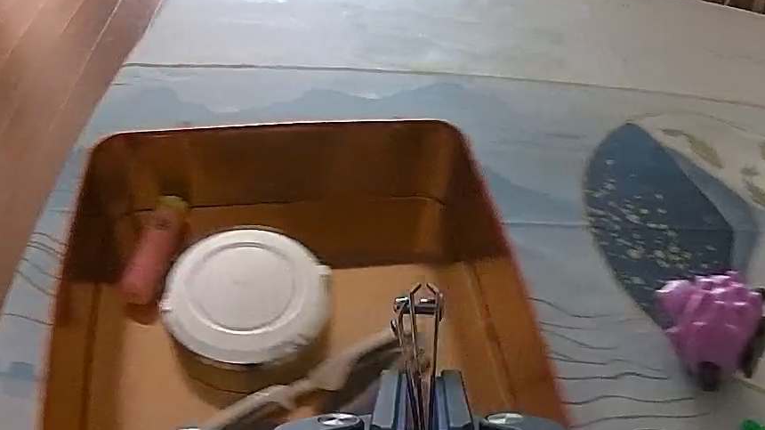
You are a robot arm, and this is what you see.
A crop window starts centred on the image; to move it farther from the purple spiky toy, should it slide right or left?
left
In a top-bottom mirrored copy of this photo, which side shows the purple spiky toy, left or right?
right
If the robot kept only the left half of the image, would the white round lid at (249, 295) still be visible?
yes
